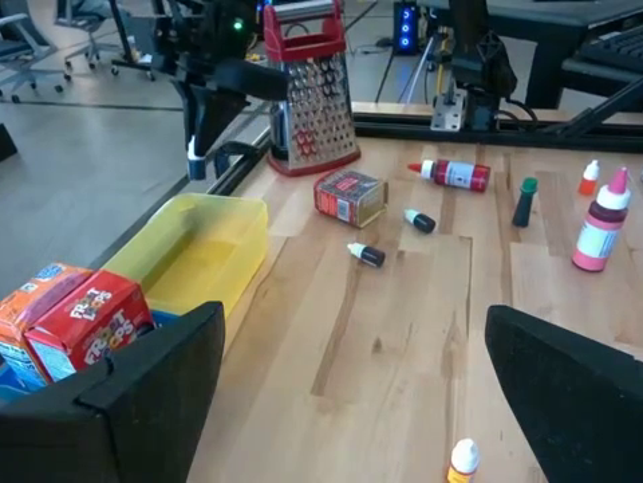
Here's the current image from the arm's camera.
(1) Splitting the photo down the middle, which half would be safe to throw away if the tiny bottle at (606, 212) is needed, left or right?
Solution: left
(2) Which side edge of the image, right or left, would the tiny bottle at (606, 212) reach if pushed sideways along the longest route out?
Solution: left
